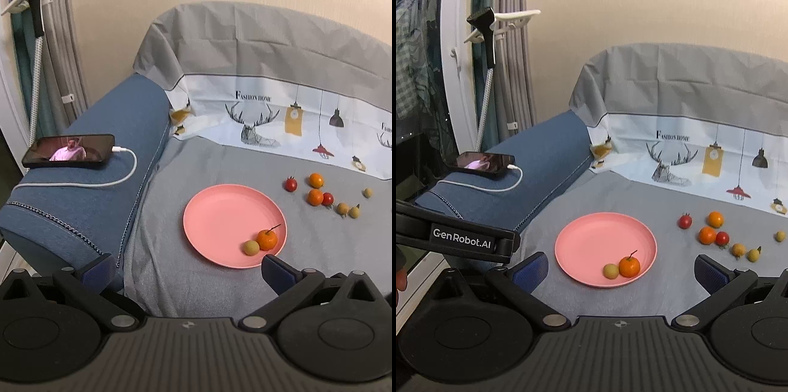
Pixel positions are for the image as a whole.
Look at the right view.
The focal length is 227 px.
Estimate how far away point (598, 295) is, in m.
0.366
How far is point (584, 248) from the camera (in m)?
0.451
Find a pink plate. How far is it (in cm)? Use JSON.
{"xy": [593, 238], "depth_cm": 47.4}
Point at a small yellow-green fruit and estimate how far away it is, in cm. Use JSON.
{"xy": [610, 271], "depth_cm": 38.8}
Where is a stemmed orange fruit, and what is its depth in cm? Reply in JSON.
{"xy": [630, 266], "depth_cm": 38.7}
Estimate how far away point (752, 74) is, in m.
0.580
